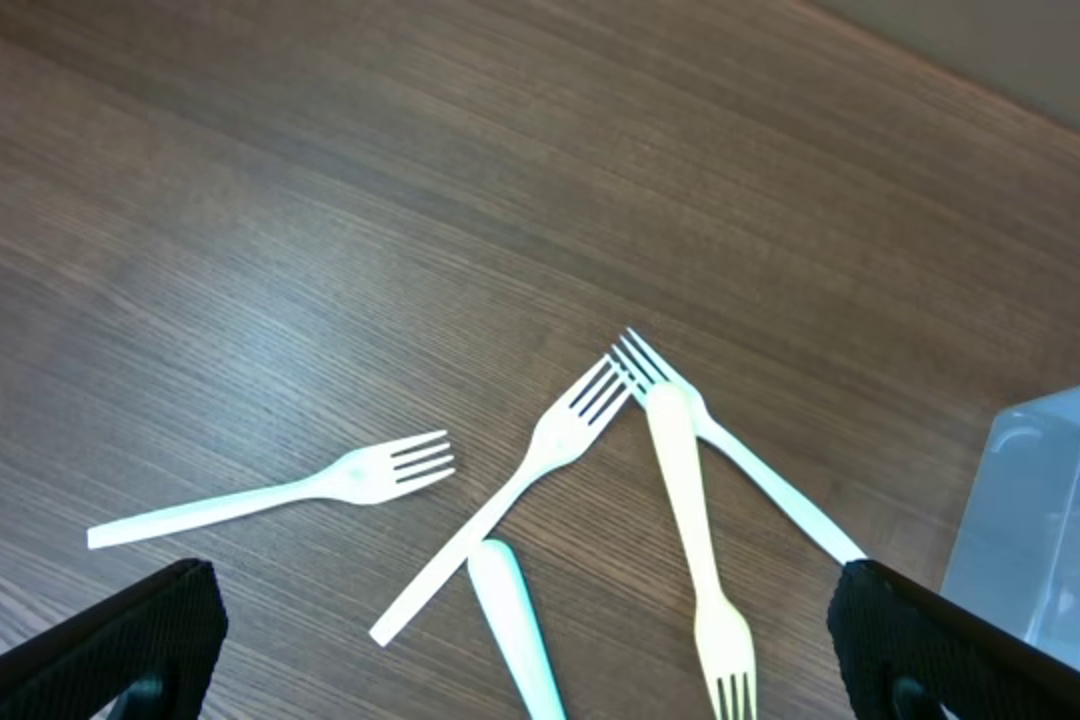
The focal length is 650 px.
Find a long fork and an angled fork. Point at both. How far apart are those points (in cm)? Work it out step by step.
Long fork: at (579, 417), depth ≈ 32.7 cm
Angled fork: at (375, 477), depth ≈ 30.8 cm
Difference across the image ≈ 10.2 cm
Depth difference = 32.7 - 30.8 = 1.9 cm
Straight-line distance = √(difference across the image² + depth difference²) = √(10.2² + 1.9²) = 10.4 cm
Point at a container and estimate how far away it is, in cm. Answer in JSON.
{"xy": [1059, 571], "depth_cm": 26.2}
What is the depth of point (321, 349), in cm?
32.7
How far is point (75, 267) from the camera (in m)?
0.327
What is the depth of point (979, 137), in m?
0.405
